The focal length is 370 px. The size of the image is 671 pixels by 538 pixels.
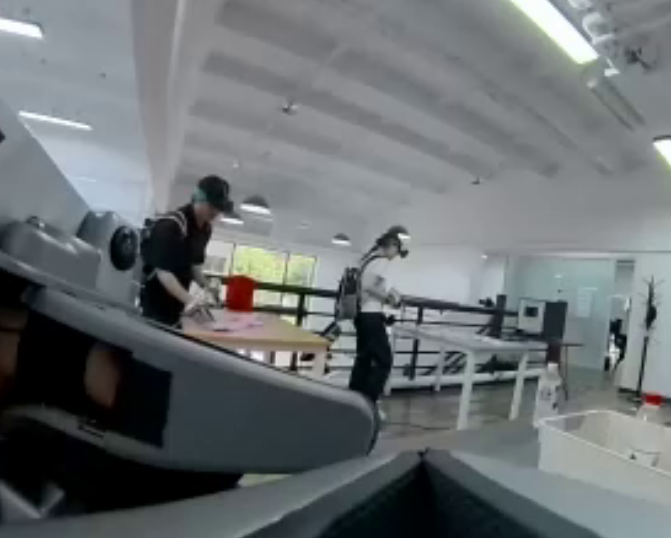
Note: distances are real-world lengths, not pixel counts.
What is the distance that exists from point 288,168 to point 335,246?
1.614m

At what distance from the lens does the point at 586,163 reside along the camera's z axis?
4.573 m

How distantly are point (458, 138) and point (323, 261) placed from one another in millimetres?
3054

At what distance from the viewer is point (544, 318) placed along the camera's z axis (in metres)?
4.053

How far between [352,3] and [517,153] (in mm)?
3546

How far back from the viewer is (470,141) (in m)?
5.293

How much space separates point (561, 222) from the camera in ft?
17.520

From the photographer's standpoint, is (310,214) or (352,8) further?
(310,214)

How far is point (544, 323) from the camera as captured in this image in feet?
13.294

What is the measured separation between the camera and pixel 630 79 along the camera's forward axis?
6.174 ft

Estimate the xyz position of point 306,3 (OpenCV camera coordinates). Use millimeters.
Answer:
(-377, -2467, 3100)

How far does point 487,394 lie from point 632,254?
3050 millimetres

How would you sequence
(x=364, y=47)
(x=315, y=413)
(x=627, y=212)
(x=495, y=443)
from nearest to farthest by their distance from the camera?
1. (x=315, y=413)
2. (x=495, y=443)
3. (x=364, y=47)
4. (x=627, y=212)

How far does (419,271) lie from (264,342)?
443.7 cm

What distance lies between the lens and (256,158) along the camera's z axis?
654.8cm

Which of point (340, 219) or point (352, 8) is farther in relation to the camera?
point (340, 219)

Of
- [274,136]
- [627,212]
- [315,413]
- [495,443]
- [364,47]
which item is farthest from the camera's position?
[274,136]

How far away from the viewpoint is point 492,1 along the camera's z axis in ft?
7.733

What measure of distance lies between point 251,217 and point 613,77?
5.827 metres

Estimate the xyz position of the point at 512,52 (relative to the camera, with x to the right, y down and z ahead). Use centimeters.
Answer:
(157.4, -207.4, 291.2)

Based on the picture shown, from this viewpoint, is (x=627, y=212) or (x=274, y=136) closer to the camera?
(x=627, y=212)

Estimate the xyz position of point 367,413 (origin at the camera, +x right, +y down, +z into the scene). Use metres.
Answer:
(0.009, 0.045, 0.111)

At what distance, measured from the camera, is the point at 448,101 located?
4.449 m
